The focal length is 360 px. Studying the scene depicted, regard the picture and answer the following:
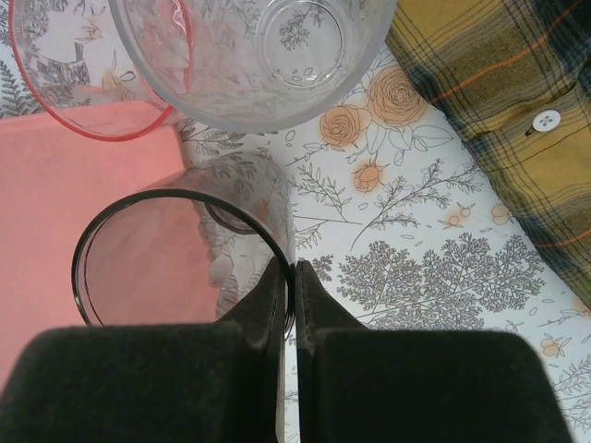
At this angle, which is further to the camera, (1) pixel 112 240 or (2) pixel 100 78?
(2) pixel 100 78

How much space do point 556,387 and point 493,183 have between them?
0.18 meters

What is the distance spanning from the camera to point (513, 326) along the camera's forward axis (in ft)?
0.89

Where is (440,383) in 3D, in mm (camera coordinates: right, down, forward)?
(13, 15, 32)

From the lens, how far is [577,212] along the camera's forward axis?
8.30 inches

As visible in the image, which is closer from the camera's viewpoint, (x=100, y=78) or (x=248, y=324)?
(x=248, y=324)

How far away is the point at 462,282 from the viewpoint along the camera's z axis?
10.40 inches

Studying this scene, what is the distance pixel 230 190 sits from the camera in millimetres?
151

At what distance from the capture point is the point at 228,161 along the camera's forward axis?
241mm

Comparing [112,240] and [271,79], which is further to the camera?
[271,79]

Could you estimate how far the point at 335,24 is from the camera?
22.3cm

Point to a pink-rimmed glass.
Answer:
[55, 83]

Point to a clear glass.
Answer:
[259,55]

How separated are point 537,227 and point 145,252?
22.6cm

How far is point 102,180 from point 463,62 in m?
0.26

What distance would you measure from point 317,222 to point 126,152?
0.15 m

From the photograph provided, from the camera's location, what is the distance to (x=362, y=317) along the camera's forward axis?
11.19 inches

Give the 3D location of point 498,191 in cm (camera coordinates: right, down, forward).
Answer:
(12.6, -1.8, 22.6)

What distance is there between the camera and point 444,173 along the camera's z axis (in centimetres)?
24.2

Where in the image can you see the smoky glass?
(176, 250)
